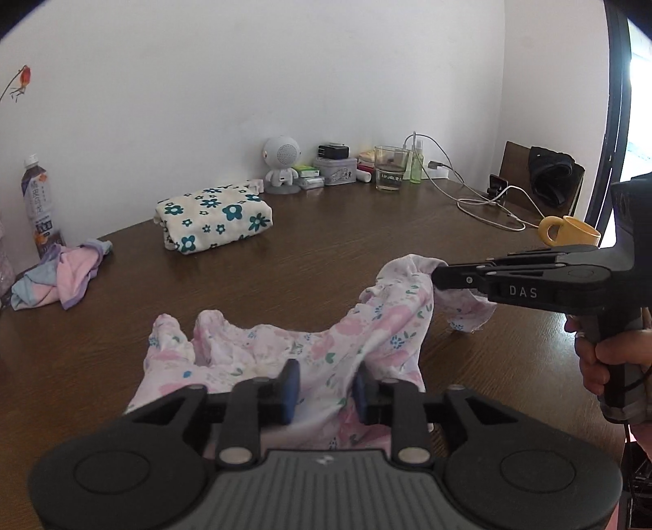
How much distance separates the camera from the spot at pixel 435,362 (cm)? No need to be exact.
Looks like 26cm.

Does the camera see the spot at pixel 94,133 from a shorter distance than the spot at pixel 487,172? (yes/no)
yes

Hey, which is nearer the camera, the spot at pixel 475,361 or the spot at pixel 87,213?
I'd say the spot at pixel 475,361.

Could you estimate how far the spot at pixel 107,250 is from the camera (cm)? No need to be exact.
Around 42cm.

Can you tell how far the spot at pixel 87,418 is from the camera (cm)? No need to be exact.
The depth is 17cm.

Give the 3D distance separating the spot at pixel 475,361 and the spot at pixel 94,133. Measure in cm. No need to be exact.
It's about 70cm.

